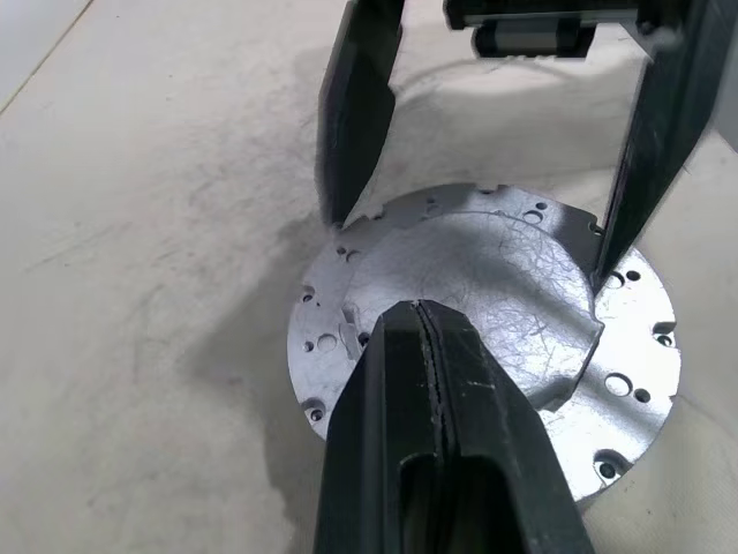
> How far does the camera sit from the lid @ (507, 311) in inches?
About 4.4 inches
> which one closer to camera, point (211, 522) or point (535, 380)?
Point (535, 380)
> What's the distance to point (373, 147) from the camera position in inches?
About 5.6 inches
